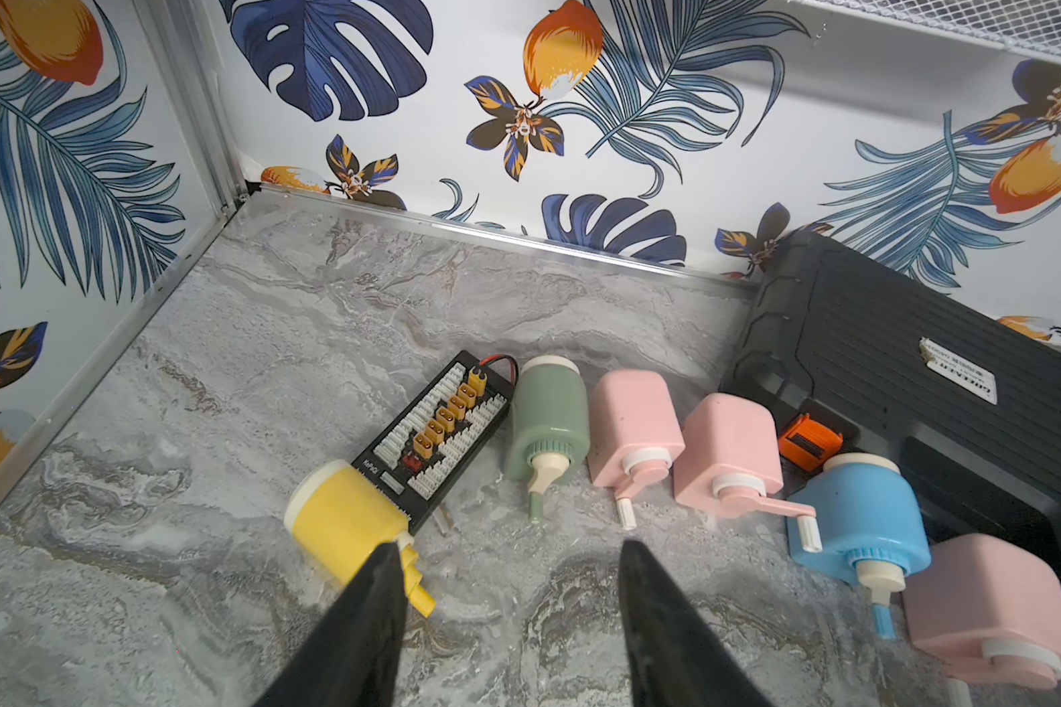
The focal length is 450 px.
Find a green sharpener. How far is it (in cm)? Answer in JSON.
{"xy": [546, 429], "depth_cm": 31.1}
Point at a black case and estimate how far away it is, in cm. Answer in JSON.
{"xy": [958, 421], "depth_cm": 38.1}
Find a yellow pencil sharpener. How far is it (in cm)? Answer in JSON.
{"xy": [343, 510], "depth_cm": 25.8}
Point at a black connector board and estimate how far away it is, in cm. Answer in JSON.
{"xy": [443, 421], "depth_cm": 36.5}
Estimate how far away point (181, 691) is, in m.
0.263
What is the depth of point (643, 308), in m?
0.521
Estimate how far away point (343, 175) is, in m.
0.571
